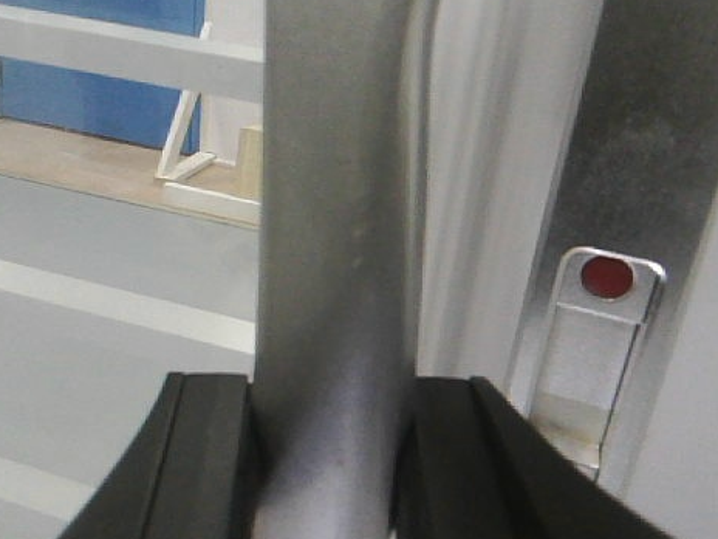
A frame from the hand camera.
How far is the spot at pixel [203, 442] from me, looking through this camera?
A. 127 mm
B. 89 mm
B.
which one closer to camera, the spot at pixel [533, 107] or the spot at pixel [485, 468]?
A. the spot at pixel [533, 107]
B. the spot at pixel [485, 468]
B.
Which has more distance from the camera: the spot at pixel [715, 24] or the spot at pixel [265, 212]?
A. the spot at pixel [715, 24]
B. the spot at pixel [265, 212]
A.
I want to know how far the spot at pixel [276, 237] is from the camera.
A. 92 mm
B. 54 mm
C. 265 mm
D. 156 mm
A.
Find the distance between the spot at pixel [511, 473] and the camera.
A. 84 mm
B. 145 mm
A.
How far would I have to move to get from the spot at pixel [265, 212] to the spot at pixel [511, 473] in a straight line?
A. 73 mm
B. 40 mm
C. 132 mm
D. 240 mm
B.
